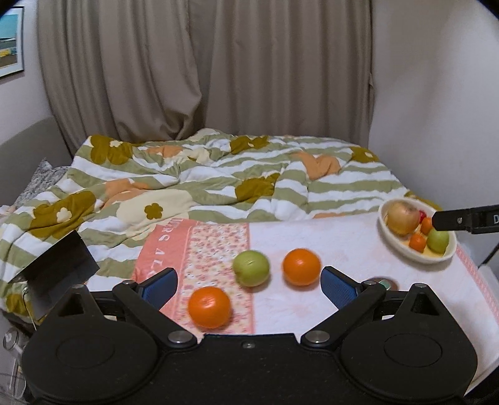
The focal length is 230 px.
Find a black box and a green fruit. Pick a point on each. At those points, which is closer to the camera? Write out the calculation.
Black box: pixel (57, 268), depth ≈ 56.9 cm
Green fruit: pixel (251, 269), depth ≈ 31.7 cm
Compare the depths: 31.7 < 56.9
Closer to the camera: green fruit
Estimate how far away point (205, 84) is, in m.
1.21
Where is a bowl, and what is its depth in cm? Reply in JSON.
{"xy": [389, 240], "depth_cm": 37.9}
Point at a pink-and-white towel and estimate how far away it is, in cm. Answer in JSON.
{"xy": [312, 240], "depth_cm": 41.4}
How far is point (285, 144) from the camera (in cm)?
118.8
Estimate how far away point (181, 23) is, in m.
0.88
